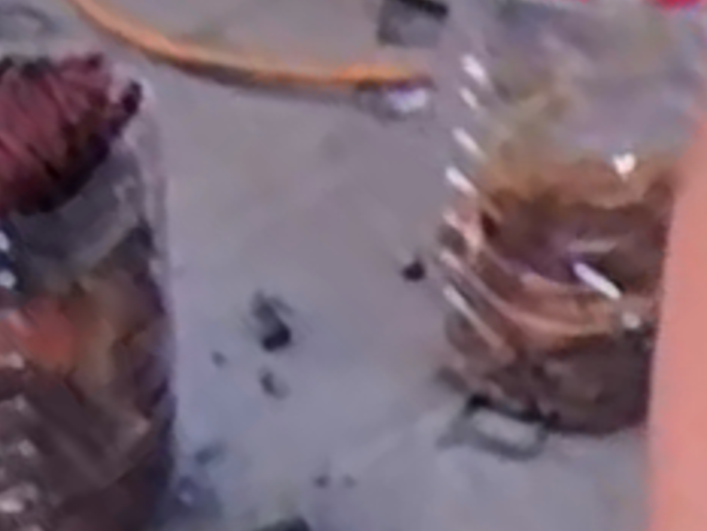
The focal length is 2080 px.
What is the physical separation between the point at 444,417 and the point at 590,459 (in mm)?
51

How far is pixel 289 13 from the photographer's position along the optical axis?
948mm

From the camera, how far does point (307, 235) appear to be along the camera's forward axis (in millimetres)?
795

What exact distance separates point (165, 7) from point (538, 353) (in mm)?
311

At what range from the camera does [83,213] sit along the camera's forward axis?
0.60 metres

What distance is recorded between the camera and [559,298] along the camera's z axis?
0.71 metres

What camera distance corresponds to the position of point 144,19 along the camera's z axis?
3.093 feet

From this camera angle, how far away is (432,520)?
2.197 feet

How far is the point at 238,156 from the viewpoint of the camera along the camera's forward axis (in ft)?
2.73

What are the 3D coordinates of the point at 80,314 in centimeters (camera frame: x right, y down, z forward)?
(-8.1, 1.5, 61.5)

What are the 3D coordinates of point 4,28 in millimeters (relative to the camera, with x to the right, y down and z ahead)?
(-165, -112, 971)

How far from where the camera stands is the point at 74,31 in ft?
3.12

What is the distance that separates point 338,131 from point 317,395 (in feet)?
0.52

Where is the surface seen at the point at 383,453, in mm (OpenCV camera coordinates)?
(10, 62, 702)

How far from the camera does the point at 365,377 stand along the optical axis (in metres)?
0.75
